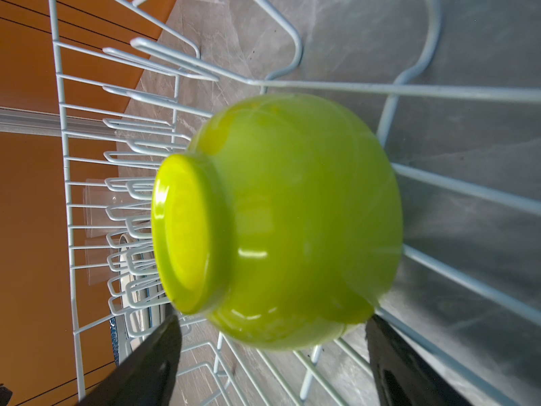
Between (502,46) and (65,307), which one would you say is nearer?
(502,46)

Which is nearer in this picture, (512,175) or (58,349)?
(512,175)

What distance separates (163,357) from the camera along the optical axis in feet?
0.27

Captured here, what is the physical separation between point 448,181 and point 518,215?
23mm

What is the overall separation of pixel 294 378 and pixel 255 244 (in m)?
0.15

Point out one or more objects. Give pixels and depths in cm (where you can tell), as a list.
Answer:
- lime-green bowl (290,225): 6.7 cm
- white wire dish rack (66,160)

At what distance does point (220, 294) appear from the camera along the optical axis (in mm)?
72

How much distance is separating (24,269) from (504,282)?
2.758 feet

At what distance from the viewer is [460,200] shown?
0.291 ft

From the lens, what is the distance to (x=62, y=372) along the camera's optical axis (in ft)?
1.94

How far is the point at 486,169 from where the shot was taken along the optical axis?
0.270ft

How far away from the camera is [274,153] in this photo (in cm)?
7.1

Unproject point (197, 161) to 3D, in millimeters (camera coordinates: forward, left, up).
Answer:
(73, 23, 12)

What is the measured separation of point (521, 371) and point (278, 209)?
10.2 cm

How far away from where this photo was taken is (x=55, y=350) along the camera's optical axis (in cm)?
58.6

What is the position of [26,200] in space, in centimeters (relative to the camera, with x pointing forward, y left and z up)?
(57.2, 60.4, 0.7)

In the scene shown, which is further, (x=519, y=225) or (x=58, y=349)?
(x=58, y=349)

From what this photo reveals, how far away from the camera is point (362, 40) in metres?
0.11
